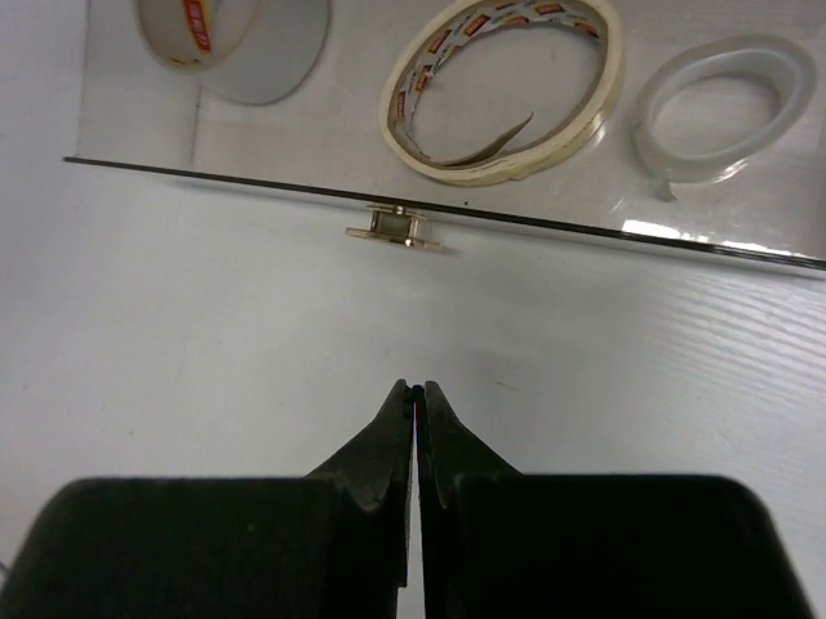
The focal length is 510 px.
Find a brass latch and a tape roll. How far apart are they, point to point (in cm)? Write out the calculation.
Brass latch: pixel (396, 225), depth ≈ 20.4 cm
Tape roll: pixel (462, 22), depth ≈ 21.7 cm
Difference in the image plane ≈ 9.4 cm
Depth difference = 21.7 - 20.4 = 1.3 cm
Straight-line distance = √(difference in the image plane² + depth difference²) = √(9.4² + 1.3²) = 9.5 cm
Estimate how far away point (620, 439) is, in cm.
21.2
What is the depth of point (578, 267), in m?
0.216
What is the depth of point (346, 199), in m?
0.259
